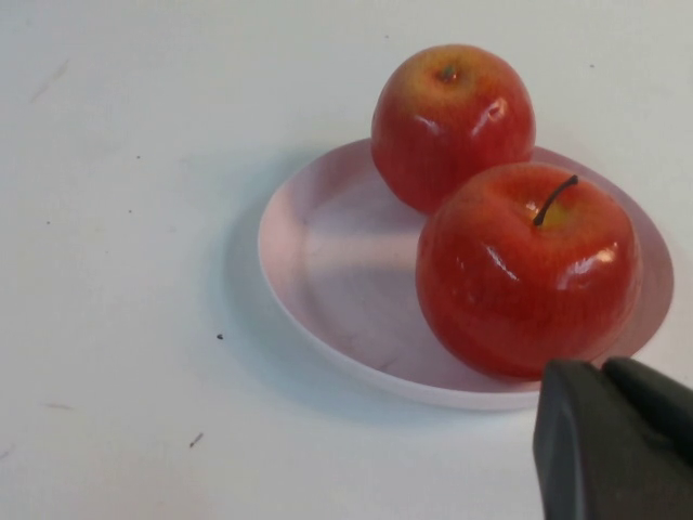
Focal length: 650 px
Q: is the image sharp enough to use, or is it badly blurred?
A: It's reasonably sharp and evenly lit, with no bad blur.
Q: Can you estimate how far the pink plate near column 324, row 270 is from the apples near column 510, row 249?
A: 0.113 meters
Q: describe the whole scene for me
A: Two shiny red apples sit on a pale pink plate, which rests on a white surface with a few dark marks. The nearer apple has a dark stem sticking up. Part of a dark gripper shows at the lower right.
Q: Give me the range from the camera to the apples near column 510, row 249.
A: 0.221 meters
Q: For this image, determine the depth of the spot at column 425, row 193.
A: 0.314 meters
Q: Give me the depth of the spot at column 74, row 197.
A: 0.363 meters
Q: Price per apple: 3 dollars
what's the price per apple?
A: 3 dollars
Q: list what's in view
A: Two red apples, a pale pink plate, a white surface and part of a dark gripper.
